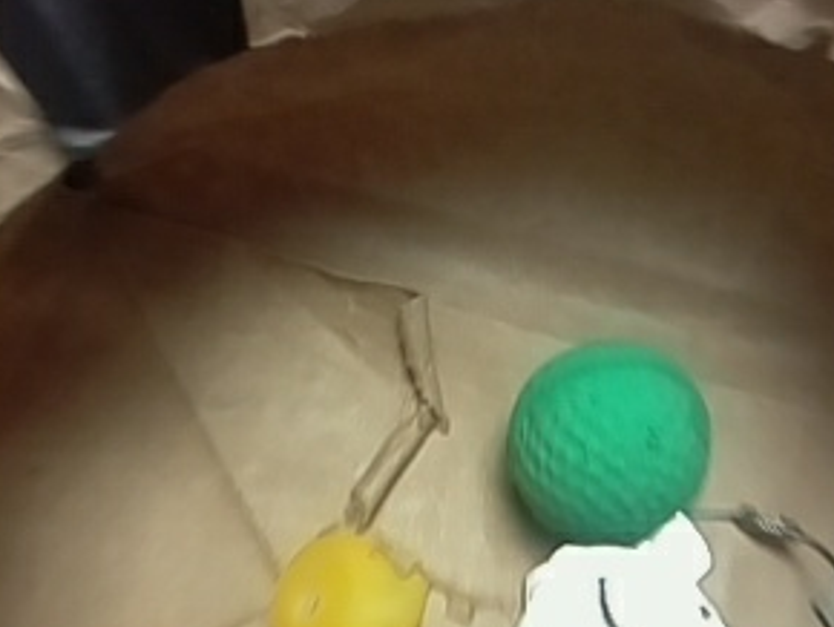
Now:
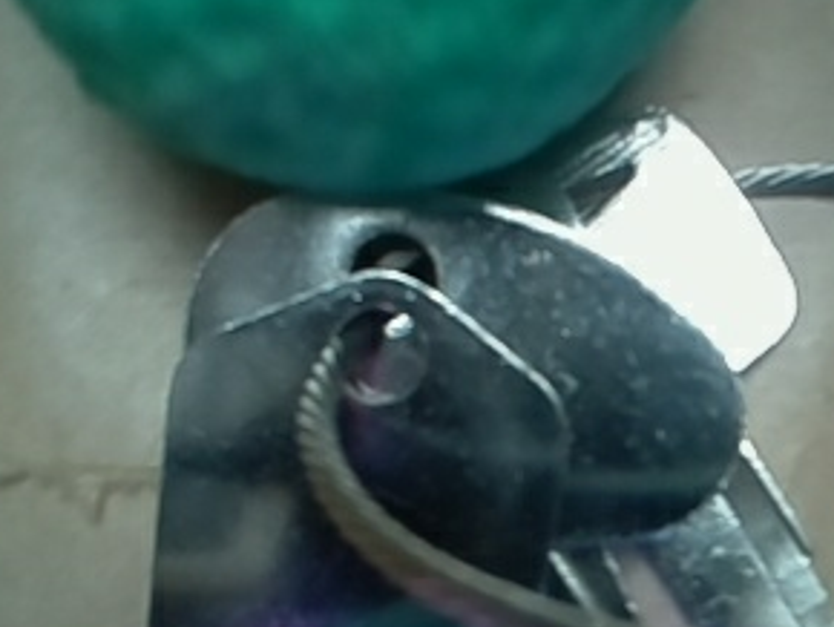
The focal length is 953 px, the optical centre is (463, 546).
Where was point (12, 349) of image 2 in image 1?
[481, 555]
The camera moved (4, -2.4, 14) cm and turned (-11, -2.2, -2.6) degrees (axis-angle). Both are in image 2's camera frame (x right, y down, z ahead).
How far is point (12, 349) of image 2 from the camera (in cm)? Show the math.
In image 1: (481, 555)
Lens distortion: small
With the camera's turn undone = (481, 555) rotated by (11, 2.2, 2.6) degrees = (522, 372)
Parallax in x = 522 - 12 = 510 px
Pixels from centre = 522 - 463 = 59 px
Depth = (focal length * move right - pixels from centre * move ahead) / parallax = (953 * 4 - 59 * 14) / 510 = (3812 - 826) / 510 = 2986 / 510 = 5.9 cm
